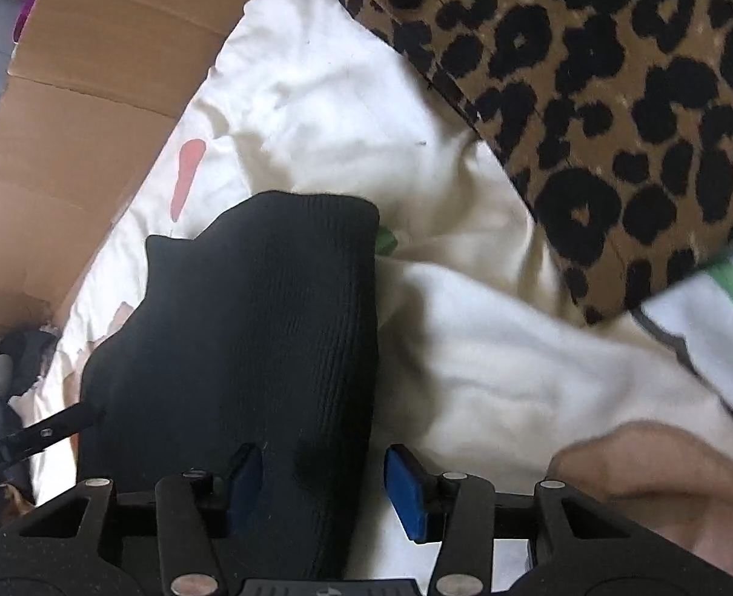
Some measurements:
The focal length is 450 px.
### Give me the depth of the point at (x=215, y=48). (Unit: centimeters) Format: JSON
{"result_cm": 37.8}

### Give a pixel on the leopard-print fabric, and its distance along the optical axis in centimeters. Format: JSON
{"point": [609, 90], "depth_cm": 11.7}

